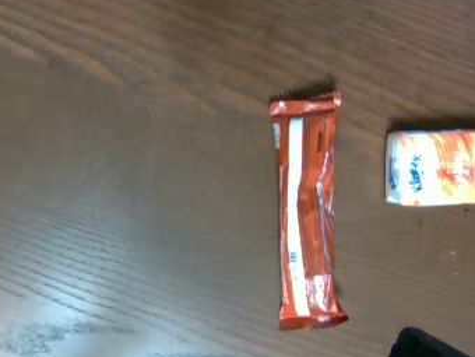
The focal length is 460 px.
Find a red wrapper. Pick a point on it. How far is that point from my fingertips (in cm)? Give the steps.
Where the fingertips would meet: at (166, 352), depth ≈ 9.5 cm
Red wrapper: at (305, 118), depth ≈ 34.3 cm
Ahead = object depth - fingertip depth = 34.3 - 9.5 = 24.8 cm
Right of the fingertips ≈ 10.2 cm
Down from the fingertips ≈ -8.9 cm
Distance = √(ahead² + right² + down²) = √(24.8² + 10.2² + (-8.9)²) = 28.3 cm
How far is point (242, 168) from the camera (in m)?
0.356
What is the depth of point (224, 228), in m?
0.359
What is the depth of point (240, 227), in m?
0.360
